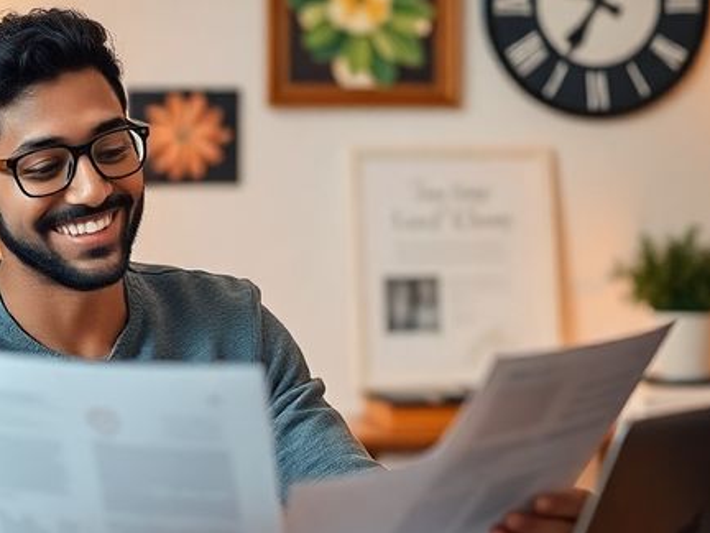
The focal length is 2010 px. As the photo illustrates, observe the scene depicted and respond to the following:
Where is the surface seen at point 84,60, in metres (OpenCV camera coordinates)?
(-0.30, -0.23, 2.19)

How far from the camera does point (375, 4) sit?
4334 millimetres

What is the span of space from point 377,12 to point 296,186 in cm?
41

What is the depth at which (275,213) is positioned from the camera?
14.2ft

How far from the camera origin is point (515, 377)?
4.66 feet

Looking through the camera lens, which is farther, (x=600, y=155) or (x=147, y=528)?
(x=600, y=155)

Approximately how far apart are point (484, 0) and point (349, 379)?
2.83ft

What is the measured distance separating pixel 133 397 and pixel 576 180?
3186 millimetres

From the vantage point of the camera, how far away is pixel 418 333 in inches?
172

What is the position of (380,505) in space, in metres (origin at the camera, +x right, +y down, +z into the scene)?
(0.02, 0.17, 1.47)

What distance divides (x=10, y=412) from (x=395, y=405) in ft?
8.97

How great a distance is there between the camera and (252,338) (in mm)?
2332

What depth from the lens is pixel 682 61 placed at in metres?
4.45

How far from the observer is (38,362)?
1.35 metres

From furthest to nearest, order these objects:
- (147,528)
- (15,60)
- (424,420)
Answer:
1. (424,420)
2. (15,60)
3. (147,528)

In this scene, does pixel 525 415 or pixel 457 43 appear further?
pixel 457 43

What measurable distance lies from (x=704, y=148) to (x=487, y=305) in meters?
0.60

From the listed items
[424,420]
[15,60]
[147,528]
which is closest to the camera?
[147,528]

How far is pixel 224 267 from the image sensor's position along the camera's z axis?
4312 millimetres

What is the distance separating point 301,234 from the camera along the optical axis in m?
4.34

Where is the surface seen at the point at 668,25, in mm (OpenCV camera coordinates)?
(680, -524, 4445)

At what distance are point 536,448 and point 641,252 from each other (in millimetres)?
2944

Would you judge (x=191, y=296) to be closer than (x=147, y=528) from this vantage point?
No
